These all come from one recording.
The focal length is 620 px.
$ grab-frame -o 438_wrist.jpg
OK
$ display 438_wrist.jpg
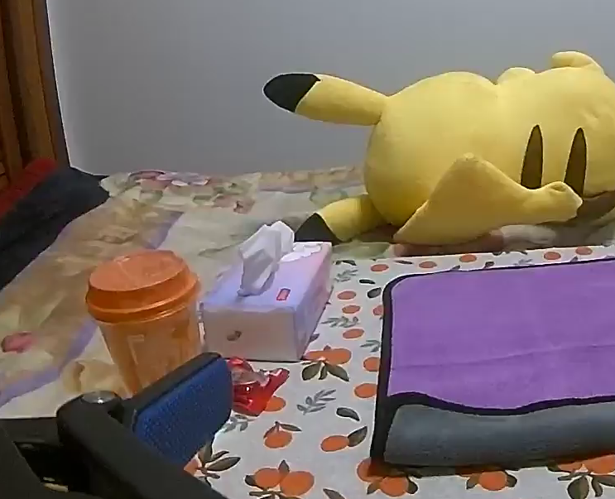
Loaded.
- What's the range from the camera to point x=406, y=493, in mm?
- I'd say 379mm.
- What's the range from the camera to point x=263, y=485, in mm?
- 404mm from the camera.
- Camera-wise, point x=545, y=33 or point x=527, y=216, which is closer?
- Pretty sure it's point x=527, y=216.
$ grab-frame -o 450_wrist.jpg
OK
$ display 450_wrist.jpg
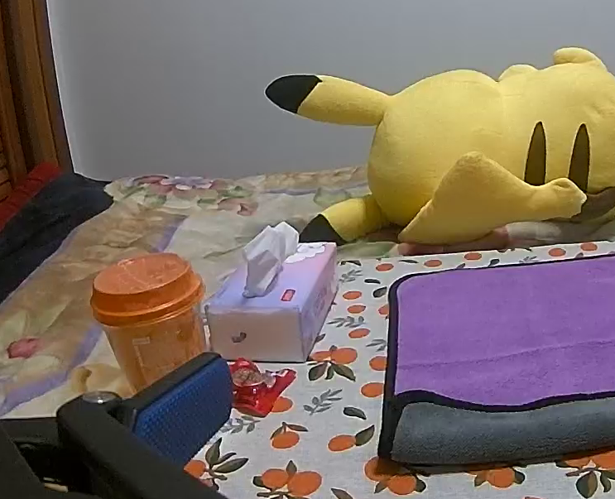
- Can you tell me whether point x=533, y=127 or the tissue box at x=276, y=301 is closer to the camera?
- The tissue box at x=276, y=301.
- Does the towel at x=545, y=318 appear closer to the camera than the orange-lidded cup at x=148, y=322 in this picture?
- No.
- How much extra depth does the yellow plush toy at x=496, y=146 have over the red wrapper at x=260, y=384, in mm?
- 260mm behind.
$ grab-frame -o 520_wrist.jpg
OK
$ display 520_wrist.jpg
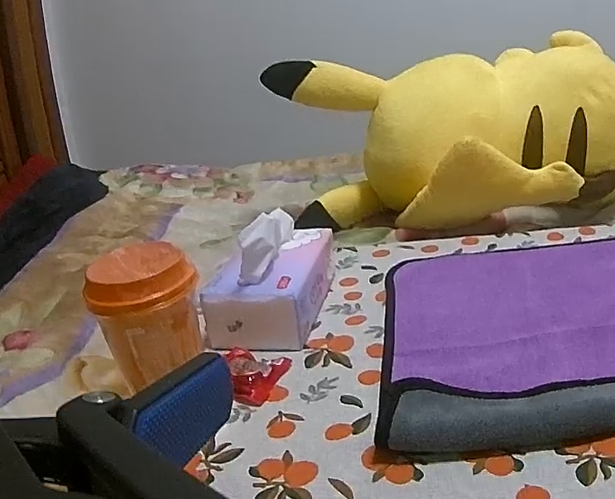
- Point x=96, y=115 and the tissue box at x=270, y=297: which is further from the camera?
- Point x=96, y=115 is farther.
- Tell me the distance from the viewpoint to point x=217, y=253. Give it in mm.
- Approximately 847mm.
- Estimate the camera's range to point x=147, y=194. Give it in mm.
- It's about 1033mm away.
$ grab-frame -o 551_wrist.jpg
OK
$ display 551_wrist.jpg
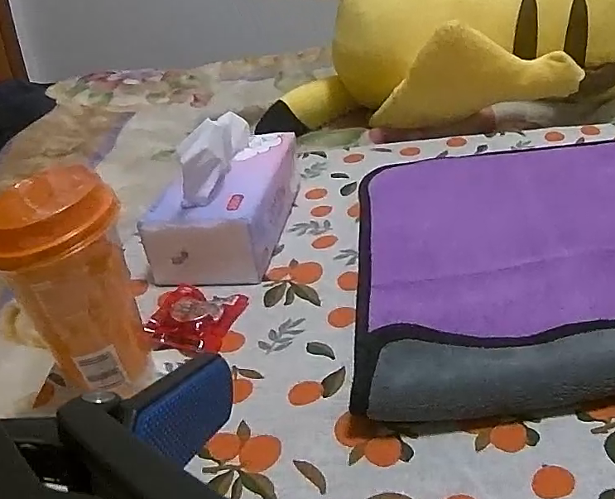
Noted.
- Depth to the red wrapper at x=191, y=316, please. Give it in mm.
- 414mm.
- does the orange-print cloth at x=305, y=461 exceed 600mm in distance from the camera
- No.
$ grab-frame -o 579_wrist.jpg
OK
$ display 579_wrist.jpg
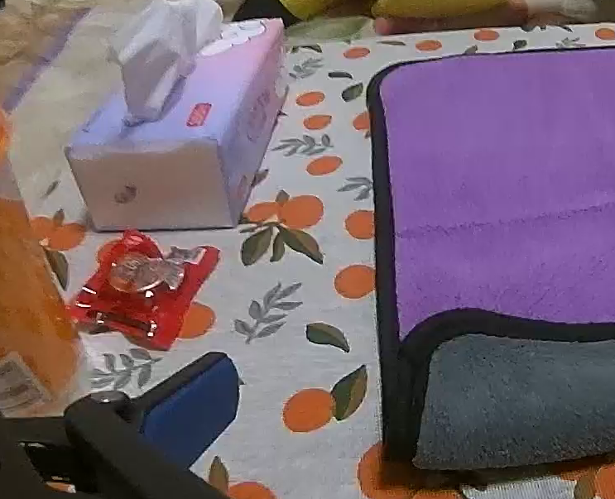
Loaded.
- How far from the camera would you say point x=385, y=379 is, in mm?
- 232mm or so.
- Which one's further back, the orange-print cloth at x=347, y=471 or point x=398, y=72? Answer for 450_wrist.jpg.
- The farther one is point x=398, y=72.
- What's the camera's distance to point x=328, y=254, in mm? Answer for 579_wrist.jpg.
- Depth: 299mm.
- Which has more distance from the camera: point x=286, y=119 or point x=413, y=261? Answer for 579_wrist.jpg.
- I think point x=286, y=119.
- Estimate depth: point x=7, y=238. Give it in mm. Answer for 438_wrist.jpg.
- It's about 842mm away.
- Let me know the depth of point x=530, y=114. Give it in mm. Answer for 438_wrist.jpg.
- 775mm or so.
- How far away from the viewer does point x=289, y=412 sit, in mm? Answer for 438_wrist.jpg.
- It's about 482mm away.
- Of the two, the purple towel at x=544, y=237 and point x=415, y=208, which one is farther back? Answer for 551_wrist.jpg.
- Farther: point x=415, y=208
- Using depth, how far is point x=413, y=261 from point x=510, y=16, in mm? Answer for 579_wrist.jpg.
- Around 346mm.
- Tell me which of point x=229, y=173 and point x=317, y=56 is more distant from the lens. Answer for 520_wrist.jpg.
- Point x=317, y=56 is further away.
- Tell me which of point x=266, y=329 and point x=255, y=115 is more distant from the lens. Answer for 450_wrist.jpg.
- I'd go with point x=255, y=115.
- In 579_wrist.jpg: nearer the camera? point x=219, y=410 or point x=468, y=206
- Point x=219, y=410, it seems.
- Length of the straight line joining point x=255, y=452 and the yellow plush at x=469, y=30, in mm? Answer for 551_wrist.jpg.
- Somewhere around 451mm.
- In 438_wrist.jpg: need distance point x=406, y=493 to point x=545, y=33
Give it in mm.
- Roughly 1676mm.
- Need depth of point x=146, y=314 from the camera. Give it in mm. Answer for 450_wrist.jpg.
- That's 401mm.
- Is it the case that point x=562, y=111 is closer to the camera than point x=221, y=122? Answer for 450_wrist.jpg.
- Yes.
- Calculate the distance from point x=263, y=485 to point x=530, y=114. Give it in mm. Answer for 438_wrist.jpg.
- Somewhere around 604mm.
